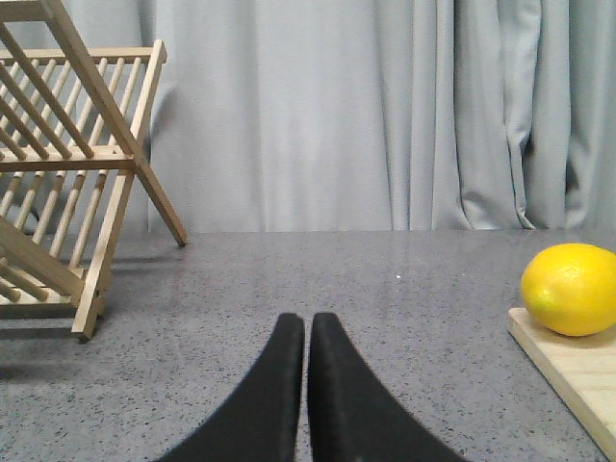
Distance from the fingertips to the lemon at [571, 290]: 11 inches.
